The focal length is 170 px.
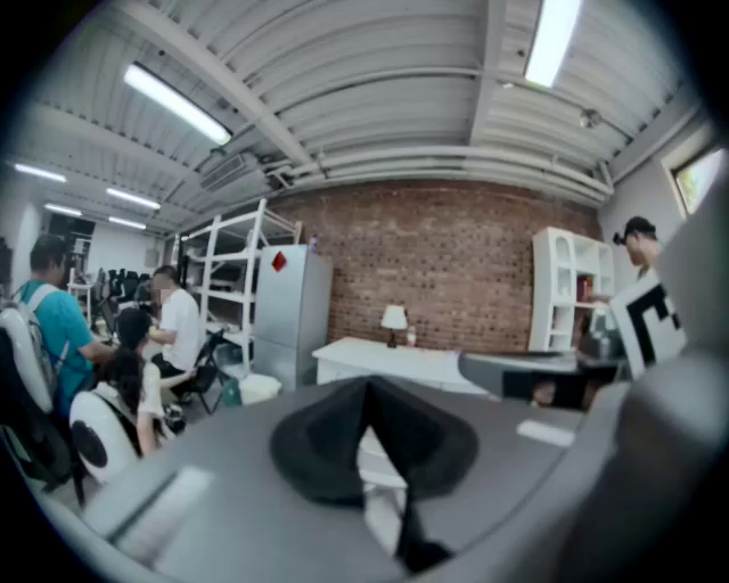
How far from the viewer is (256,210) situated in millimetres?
2339

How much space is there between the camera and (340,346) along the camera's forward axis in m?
1.29

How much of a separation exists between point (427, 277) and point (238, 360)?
225.8cm

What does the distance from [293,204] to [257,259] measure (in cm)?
106.2

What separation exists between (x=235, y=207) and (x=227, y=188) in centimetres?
54.3

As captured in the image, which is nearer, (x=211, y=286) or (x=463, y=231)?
(x=463, y=231)

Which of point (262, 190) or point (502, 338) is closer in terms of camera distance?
point (502, 338)

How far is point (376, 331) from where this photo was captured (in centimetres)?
169.1

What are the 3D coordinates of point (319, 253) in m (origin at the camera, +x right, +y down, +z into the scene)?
(-0.538, -0.448, 1.932)

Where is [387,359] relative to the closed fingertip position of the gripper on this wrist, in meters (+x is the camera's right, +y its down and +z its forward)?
(0.143, 0.410, 1.013)

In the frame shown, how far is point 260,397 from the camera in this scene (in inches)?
40.02

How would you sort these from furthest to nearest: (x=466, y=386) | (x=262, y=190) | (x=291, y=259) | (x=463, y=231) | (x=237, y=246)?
(x=237, y=246) → (x=262, y=190) → (x=463, y=231) → (x=291, y=259) → (x=466, y=386)

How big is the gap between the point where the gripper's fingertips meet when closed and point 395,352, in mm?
1273

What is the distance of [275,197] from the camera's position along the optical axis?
2.23m

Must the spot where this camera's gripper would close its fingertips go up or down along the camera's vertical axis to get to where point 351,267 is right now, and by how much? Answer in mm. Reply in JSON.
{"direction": "up", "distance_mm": 318}

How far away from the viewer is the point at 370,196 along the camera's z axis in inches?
70.98

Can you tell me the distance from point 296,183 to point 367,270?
138.5cm

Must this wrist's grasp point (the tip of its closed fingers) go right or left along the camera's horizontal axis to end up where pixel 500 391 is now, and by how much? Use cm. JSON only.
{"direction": "right", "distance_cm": 8.2}

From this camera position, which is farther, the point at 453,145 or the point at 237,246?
the point at 237,246

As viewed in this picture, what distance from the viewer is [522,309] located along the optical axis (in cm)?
130.7

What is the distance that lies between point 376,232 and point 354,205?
1.476 feet

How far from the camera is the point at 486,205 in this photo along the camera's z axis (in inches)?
57.10

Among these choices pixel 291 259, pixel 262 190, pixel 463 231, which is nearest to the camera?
pixel 291 259

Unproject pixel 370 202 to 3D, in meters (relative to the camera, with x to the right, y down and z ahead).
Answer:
(0.057, -1.011, 1.799)

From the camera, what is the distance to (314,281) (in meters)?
1.46

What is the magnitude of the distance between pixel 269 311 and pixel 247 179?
187.8 centimetres

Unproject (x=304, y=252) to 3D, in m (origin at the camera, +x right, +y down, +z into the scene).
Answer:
(-0.478, -0.311, 1.283)
